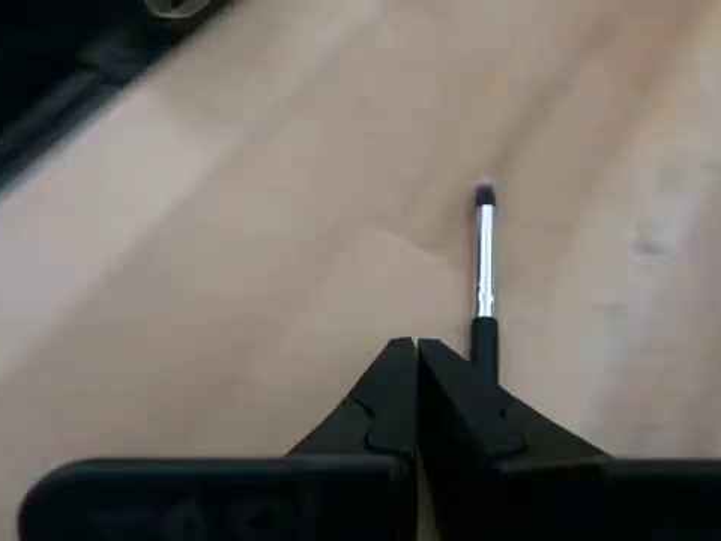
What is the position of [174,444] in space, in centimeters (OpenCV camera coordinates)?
(-3.8, 3.5, 10.0)

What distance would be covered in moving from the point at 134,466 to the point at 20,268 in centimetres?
10.2

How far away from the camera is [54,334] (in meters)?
0.106

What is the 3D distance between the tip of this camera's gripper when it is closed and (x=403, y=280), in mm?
17

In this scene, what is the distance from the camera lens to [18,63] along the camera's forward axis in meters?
0.140

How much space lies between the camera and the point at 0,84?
0.450 feet

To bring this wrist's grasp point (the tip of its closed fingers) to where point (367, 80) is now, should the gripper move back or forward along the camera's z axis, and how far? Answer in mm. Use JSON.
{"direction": "forward", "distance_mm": 26}

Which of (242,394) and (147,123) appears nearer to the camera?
(242,394)

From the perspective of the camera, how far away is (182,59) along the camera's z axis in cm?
13.9

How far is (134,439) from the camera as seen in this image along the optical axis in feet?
0.327

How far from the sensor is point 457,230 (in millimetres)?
117

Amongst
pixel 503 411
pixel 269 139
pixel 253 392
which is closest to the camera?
pixel 503 411

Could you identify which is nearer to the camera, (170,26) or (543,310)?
(543,310)

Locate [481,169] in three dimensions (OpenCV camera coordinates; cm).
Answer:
(3.1, -2.6, 12.5)

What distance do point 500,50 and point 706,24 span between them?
63 mm

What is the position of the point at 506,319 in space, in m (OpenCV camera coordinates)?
(0.032, 0.011, 0.106)

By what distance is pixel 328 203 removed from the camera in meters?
0.118

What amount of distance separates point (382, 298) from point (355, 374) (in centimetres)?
1.7

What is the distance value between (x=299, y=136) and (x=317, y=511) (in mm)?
106

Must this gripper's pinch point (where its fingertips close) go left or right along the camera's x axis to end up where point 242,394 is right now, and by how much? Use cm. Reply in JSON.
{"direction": "left", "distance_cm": 3.6}

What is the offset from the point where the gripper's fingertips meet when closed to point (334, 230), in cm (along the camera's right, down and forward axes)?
(-1.8, -2.9, 0.6)

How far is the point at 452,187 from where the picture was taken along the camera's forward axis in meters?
0.123

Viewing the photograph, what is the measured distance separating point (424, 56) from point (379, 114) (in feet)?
0.081

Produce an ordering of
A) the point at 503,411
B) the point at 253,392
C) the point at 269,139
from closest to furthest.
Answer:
the point at 503,411 < the point at 253,392 < the point at 269,139

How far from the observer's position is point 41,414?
3.96 inches

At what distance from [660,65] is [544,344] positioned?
0.309 feet
